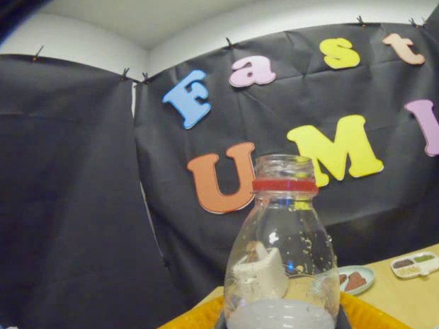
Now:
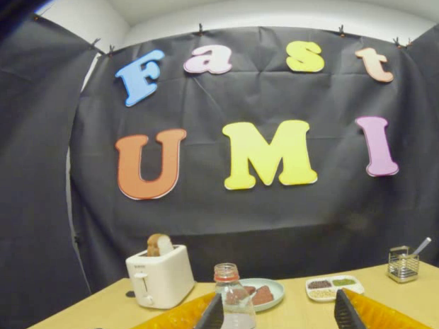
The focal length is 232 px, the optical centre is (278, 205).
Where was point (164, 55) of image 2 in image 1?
[205, 74]
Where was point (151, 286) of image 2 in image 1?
[258, 288]
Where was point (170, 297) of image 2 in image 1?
[275, 295]
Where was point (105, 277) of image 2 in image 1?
[200, 289]
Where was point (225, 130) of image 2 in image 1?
[289, 136]
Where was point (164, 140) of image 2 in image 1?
[235, 155]
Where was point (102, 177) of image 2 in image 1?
[181, 199]
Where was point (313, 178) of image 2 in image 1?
[379, 167]
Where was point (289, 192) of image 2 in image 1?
[360, 183]
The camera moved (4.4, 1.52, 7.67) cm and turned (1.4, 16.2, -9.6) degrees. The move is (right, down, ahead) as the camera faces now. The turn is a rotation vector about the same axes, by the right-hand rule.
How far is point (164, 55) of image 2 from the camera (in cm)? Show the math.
Match in image 1: (205, 74)
Lens distortion: too large to triangulate
Depth by eye ≈ 79.9 cm
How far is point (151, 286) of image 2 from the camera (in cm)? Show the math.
Match in image 1: (258, 288)
Lens distortion: too large to triangulate
Depth by eye ≈ 47.2 cm
